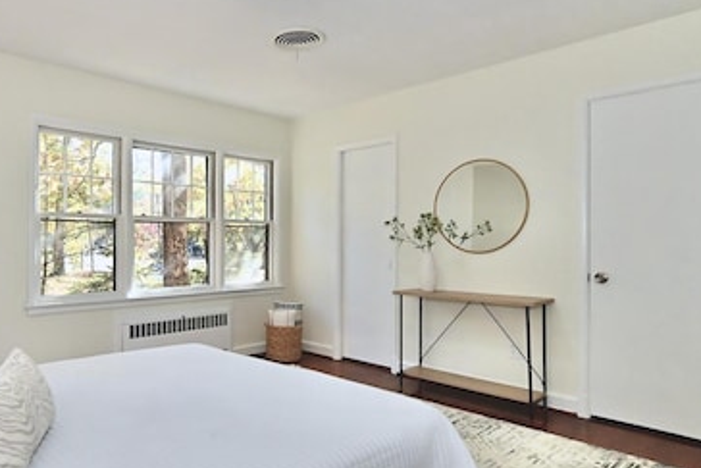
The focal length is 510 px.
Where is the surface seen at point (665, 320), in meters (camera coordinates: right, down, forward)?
(1.83, 0.53, 3.50)

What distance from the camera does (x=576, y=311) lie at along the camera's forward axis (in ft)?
12.4

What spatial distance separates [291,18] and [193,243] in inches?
91.0

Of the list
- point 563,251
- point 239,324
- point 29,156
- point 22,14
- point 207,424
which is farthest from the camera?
point 239,324

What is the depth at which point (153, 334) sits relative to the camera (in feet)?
13.1

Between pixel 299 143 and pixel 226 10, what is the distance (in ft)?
8.47

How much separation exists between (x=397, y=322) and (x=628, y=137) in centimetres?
217

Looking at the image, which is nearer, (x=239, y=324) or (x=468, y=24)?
(x=468, y=24)

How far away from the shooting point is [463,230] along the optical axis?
4.29 m

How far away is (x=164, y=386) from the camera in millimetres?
1940

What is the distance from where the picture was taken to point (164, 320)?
13.4ft

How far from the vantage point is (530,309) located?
3.94 m

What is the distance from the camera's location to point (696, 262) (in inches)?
135

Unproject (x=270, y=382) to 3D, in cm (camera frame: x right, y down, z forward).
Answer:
(-35, 62, 208)

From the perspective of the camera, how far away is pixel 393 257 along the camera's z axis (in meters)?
4.68

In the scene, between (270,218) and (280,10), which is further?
(270,218)

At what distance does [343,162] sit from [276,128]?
0.83 metres

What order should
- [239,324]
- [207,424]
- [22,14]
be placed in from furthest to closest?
[239,324]
[22,14]
[207,424]

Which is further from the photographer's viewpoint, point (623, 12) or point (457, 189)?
point (457, 189)

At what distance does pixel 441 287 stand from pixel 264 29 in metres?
2.46

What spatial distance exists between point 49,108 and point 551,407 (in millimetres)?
4185

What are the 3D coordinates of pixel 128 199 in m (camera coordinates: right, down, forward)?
(-1.82, -0.28, 3.85)

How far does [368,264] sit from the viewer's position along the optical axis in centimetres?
488
